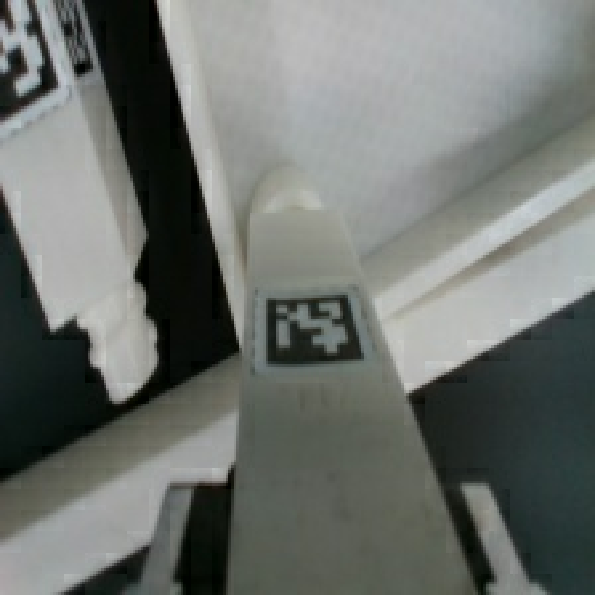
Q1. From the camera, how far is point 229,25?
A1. 0.163 m

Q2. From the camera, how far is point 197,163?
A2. 0.145 m

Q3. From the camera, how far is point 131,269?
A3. 0.152 m

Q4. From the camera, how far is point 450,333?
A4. 0.176 m

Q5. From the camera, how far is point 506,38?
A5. 0.180 m

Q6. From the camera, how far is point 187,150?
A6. 0.172 m

